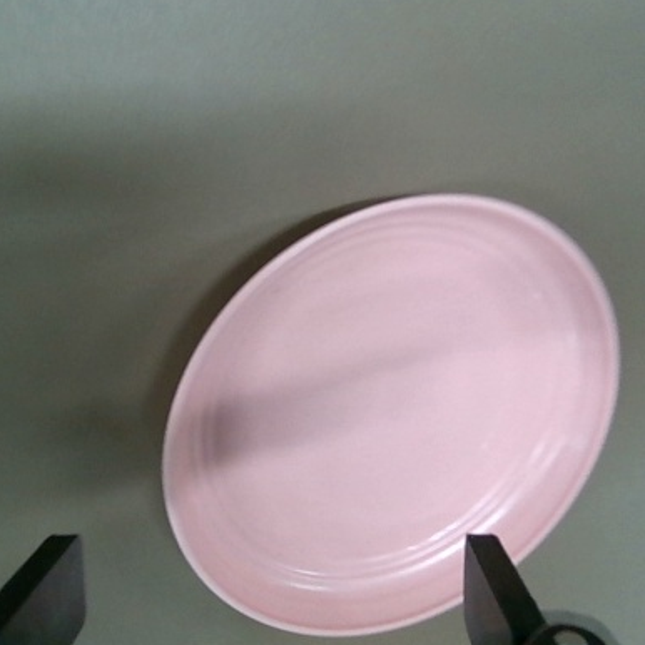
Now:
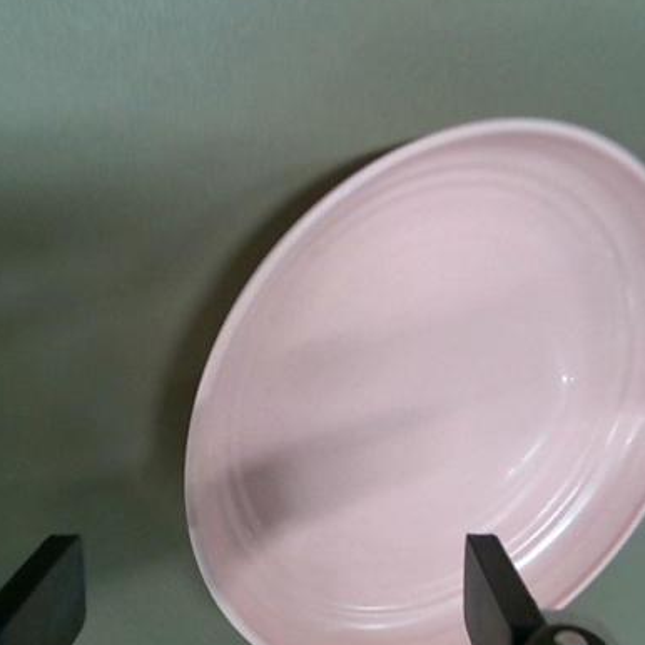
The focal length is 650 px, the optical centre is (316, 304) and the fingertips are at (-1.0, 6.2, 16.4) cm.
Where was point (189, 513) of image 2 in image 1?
[167, 438]
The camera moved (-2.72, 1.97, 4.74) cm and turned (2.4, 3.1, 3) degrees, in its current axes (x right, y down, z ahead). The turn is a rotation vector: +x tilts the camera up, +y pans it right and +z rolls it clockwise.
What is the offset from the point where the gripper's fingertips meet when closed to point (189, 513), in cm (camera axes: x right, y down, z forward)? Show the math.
Match in image 1: (167, 438)
Lens distortion: small
Without the rotation = (167, 438) rotated by (-2.4, -3.1, -3) degrees = (136, 477)
Parallax in x = 136 - 189 = -53 px
Pixels from centre = 136 - 316 = -180 px
Depth = (focal length · move right - pixels from centre · move ahead) / parallax = (650 · (-2.72) - (-180) · 4.74) / (-53) = (-1768 - (-853.2)) / (-53) = -914.8 / (-53) = 17.3 cm
Right of the camera = (x - centre x) · depth / focal length = (189 - 316) · 17.3 / 650 = -3.4 cm
Down from the camera = (y - centre y) · depth / focal length = (513 - 304) · 17.3 / 650 = 5.6 cm
From the fingertips = (right, down, depth) - fingertips = (-3.4, 5.6, 17.3) - (-1.0, 6.2, 16.4) = (-2.4, -0.6, 0.9) cm
Would the fingertips close on that exact spot? maybe
